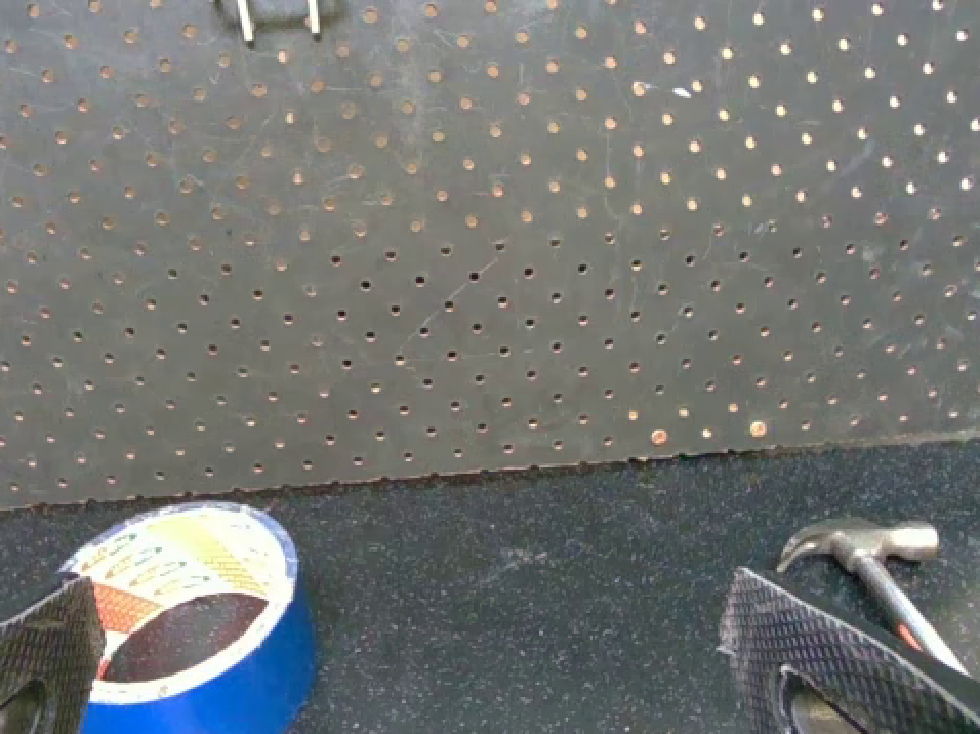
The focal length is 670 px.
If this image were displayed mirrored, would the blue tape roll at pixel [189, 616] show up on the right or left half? right
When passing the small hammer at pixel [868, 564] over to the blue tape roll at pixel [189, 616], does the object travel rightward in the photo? no
